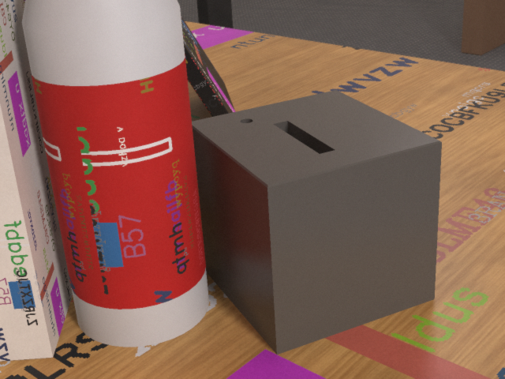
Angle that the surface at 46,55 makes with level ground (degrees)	90
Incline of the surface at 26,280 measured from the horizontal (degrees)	90
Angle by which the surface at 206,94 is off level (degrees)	90
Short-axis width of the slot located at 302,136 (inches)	0.2
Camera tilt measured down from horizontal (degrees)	25
